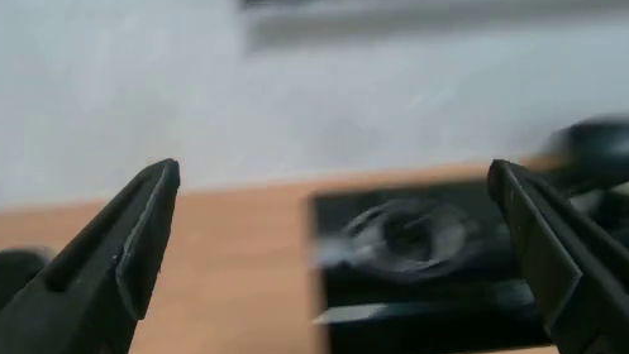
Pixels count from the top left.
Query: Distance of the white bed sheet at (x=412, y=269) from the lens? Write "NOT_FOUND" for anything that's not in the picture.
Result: NOT_FOUND
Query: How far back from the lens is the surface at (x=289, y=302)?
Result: Depth: 642mm.
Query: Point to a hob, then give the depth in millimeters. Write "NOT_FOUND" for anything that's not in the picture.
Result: (x=458, y=263), 698mm
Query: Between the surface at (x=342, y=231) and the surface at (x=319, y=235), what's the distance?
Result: It's about 44mm.
